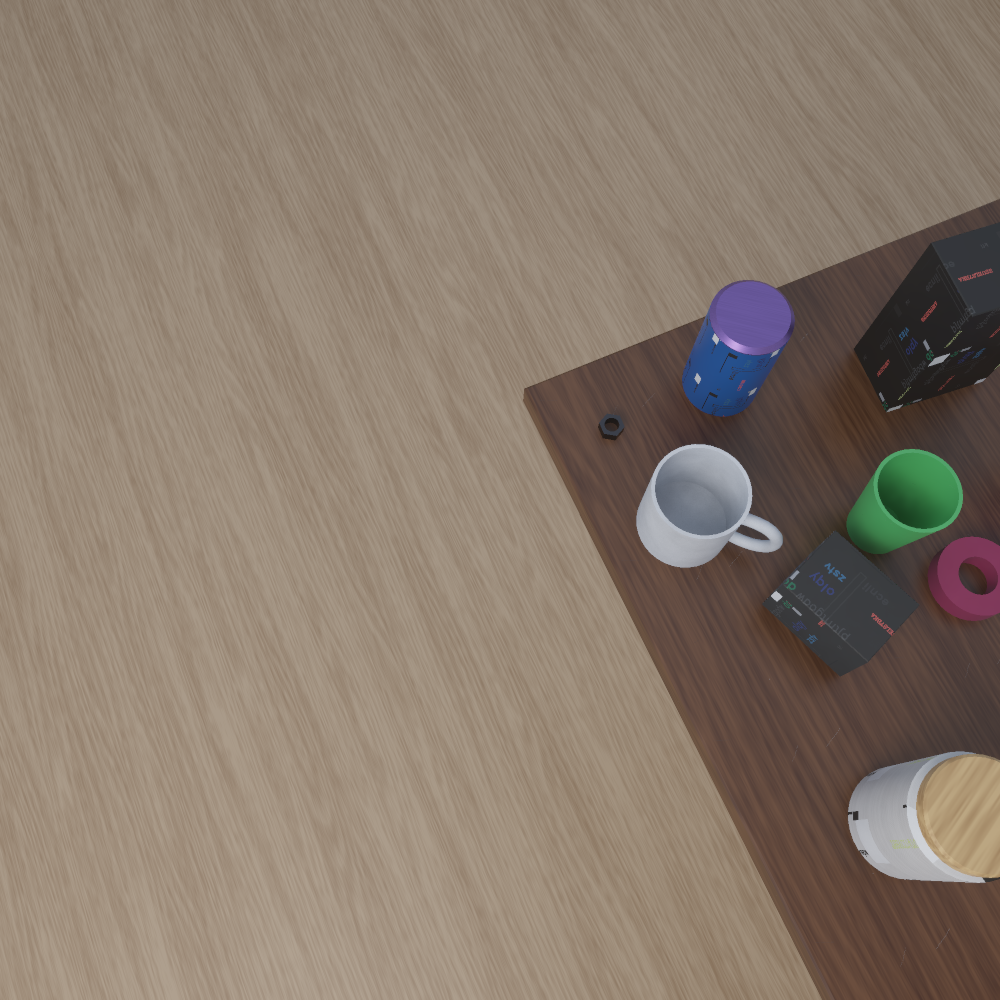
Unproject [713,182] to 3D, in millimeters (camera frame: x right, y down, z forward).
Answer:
(431, -641, 2043)

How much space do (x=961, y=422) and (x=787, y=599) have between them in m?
0.26

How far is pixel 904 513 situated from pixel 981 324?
0.552ft

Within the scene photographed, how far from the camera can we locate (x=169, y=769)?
5.379 ft

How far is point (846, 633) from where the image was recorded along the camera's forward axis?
2.479 ft

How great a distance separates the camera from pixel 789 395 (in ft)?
2.92

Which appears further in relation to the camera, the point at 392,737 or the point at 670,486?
the point at 392,737

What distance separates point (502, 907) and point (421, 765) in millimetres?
252

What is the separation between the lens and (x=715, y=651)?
0.81 metres

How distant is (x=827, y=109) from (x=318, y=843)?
174.5 cm

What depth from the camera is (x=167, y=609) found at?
1.73 meters

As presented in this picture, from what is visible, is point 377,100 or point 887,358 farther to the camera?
point 377,100

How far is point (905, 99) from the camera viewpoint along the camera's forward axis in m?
2.12

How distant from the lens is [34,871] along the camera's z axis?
158.4 cm

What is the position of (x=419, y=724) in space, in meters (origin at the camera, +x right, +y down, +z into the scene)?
(-0.133, 0.371, 1.671)

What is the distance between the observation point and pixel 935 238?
94.9cm

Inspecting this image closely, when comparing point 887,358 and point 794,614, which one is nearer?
point 794,614
